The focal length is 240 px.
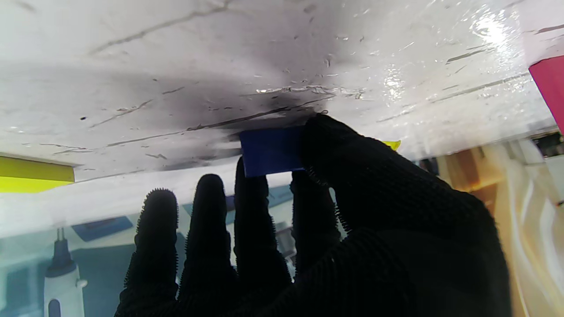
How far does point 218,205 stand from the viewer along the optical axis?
0.403 feet

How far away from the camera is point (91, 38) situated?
41 millimetres

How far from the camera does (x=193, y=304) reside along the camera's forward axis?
86 millimetres

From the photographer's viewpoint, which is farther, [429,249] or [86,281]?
[86,281]

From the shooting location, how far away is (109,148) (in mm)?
89

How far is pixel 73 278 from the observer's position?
0.40 metres

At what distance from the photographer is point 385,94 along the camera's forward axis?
0.313 ft

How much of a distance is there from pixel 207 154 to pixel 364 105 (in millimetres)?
79

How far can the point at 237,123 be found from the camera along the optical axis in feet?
0.30

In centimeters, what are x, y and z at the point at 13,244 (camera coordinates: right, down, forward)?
(-41.6, 13.9, 37.6)

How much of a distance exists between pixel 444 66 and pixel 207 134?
89mm

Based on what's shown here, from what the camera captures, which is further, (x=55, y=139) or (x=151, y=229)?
(x=151, y=229)

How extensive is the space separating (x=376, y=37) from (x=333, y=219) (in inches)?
3.22

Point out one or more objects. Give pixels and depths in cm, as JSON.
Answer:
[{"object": "small blue rectangular domino", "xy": [270, 150], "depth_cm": 10.5}]

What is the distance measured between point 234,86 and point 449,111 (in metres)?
0.15

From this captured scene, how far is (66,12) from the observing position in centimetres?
3.5

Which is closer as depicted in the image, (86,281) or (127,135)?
(127,135)

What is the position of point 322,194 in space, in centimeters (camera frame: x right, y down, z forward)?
(2.4, 1.7, 11.6)
